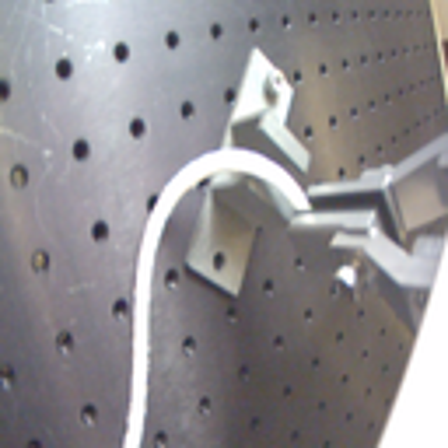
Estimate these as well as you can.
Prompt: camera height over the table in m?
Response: 0.14 m.

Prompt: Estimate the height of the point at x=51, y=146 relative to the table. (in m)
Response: 0.00 m.

